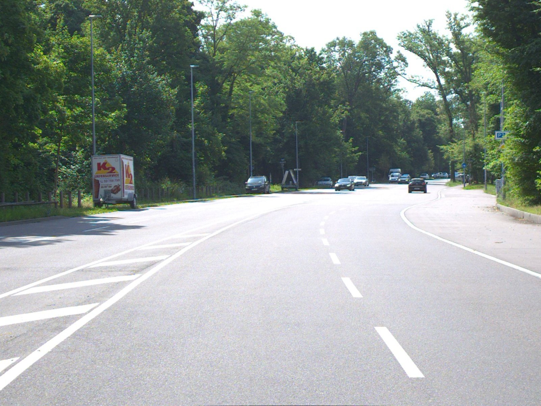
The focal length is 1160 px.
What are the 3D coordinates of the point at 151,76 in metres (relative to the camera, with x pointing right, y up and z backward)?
(-7.60, 7.98, -74.00)

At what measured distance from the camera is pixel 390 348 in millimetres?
10419

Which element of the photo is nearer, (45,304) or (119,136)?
(45,304)

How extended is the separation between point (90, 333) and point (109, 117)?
173 ft

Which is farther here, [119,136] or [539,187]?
[119,136]

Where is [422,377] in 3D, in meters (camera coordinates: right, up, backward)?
(1.19, -1.35, -9.05)

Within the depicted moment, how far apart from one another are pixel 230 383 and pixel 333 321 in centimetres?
402

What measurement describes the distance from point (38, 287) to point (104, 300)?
6.57 ft

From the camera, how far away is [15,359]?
31.7 feet

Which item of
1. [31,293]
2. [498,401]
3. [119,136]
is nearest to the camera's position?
[498,401]

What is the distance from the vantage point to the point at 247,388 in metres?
8.50

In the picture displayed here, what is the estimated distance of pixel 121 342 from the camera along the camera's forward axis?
10.7 meters

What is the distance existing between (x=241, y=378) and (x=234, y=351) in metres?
1.33

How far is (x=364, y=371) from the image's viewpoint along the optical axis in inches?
364

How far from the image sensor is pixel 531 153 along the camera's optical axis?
51351 mm

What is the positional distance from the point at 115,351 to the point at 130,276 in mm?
7607

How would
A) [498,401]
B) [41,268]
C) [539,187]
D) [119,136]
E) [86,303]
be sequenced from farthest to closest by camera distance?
[119,136], [539,187], [41,268], [86,303], [498,401]

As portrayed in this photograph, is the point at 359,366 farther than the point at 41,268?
No

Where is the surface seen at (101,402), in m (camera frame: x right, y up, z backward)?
(-1.15, -1.35, -7.92)

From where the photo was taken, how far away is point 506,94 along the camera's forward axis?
6451cm

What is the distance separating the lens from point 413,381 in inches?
346

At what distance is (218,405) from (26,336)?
3.66m

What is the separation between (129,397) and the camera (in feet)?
26.7
